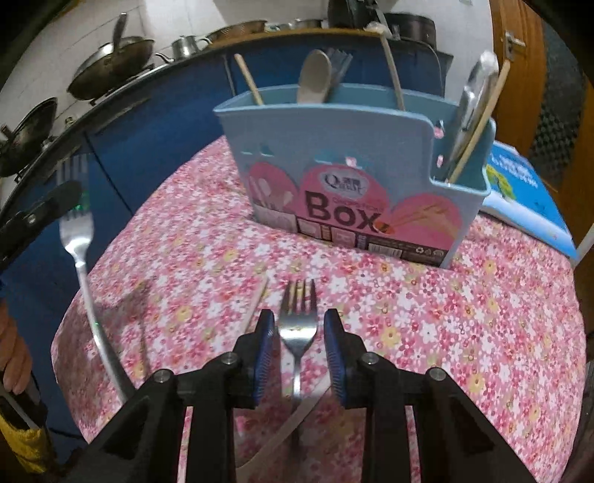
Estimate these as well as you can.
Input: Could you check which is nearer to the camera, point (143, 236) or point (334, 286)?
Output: Point (334, 286)
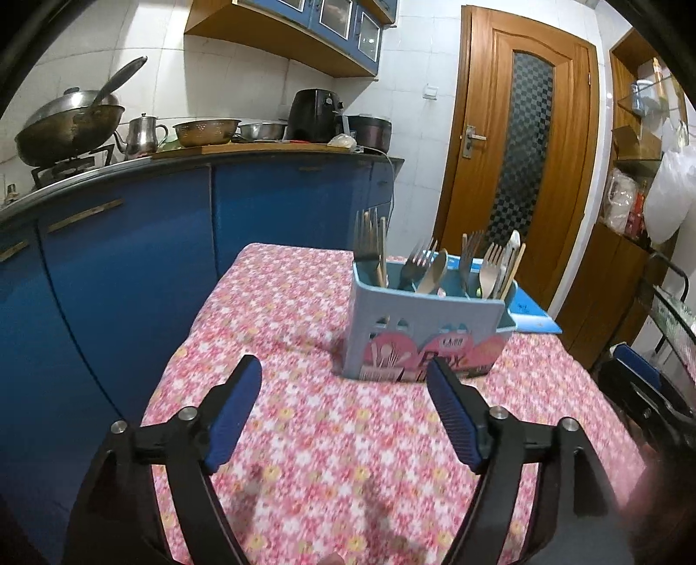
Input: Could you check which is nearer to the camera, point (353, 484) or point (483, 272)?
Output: Point (353, 484)
